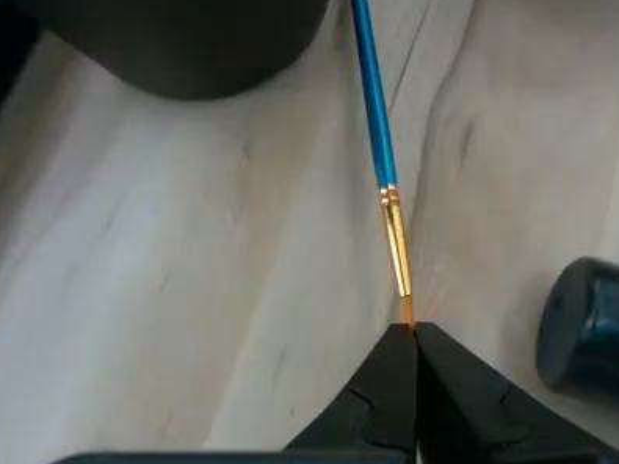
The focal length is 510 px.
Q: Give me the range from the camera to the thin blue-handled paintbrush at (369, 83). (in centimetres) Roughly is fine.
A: 15
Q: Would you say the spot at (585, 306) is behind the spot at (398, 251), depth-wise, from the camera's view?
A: Nope
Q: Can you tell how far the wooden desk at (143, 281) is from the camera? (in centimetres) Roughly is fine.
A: 15
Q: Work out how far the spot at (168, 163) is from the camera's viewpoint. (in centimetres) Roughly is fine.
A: 16
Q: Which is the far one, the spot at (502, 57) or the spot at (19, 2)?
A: spot at (502, 57)
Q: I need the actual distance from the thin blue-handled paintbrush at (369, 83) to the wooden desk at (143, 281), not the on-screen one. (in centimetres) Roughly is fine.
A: 8
